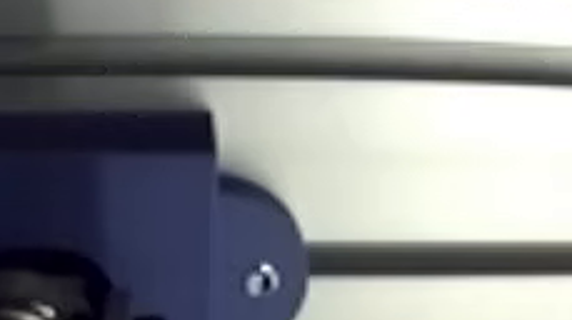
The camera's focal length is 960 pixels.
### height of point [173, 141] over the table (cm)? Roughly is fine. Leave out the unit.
2

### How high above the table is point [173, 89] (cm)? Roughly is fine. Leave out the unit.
0

